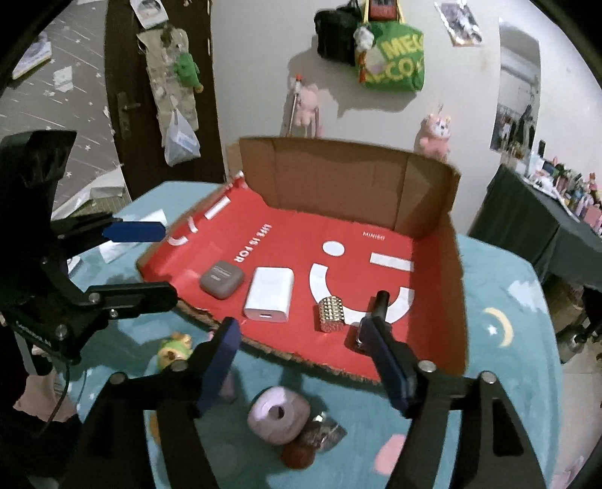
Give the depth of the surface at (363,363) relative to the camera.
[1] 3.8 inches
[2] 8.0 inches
[2]
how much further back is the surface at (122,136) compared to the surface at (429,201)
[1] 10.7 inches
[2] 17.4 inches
[2]
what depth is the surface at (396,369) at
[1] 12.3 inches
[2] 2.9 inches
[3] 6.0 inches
[2]
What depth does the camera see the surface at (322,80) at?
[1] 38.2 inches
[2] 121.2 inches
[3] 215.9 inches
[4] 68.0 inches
[1]
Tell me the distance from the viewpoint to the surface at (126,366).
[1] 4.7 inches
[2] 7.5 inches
[2]
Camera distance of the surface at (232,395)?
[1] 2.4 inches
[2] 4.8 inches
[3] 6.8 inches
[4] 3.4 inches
[3]
